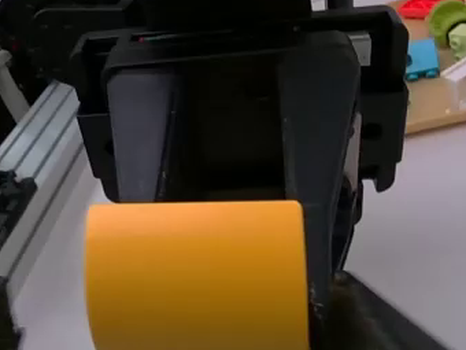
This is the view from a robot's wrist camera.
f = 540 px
Question: lateral delta fingertips to the wooden tray at [429, 113]
Answer: 21.7 centimetres right

Question: Project the fingertip-to-wooden tray at [429, 113] vector onto the approach axis: how long is it?
Answer: about 33.1 centimetres

